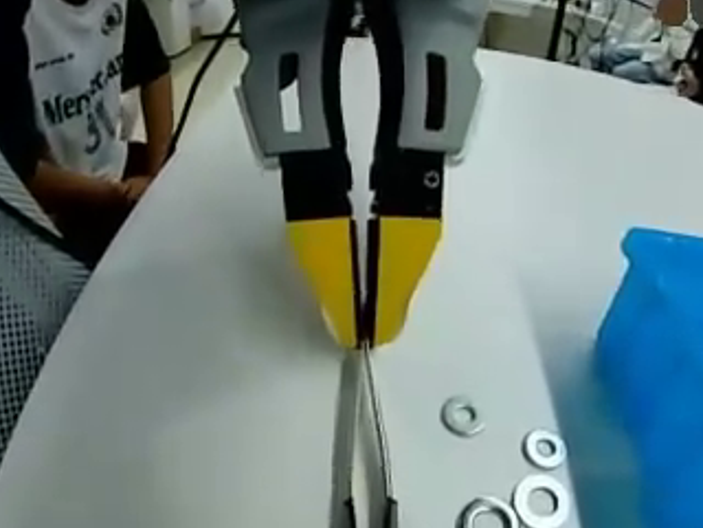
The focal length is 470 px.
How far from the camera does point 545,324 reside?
186 mm

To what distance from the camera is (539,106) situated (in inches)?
16.69

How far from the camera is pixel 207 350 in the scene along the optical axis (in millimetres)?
170

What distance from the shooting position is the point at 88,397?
150mm

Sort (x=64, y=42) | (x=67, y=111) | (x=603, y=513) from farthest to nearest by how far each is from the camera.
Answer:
(x=67, y=111)
(x=64, y=42)
(x=603, y=513)

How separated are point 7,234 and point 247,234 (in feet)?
0.396

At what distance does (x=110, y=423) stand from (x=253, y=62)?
0.131 metres

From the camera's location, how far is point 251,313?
18.7cm

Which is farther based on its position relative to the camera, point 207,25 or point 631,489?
point 207,25

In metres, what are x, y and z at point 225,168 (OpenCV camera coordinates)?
(-0.081, -0.063, 0.288)

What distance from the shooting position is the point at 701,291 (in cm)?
16.3

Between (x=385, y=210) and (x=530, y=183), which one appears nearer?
(x=385, y=210)

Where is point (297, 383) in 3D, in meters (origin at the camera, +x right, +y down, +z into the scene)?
(-0.019, 0.042, 0.160)

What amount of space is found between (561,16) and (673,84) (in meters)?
1.154

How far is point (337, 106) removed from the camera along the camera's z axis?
0.147 meters

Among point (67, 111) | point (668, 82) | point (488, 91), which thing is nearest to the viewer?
point (488, 91)

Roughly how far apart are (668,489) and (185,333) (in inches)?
7.31

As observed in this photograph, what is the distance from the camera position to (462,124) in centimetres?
14.4

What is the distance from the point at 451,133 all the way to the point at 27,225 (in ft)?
0.620

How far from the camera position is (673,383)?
117 millimetres

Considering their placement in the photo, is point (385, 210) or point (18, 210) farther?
point (18, 210)

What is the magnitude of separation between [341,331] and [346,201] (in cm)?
4.4

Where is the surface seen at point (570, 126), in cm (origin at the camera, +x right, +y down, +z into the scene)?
(19.9, -13.5, 38.8)
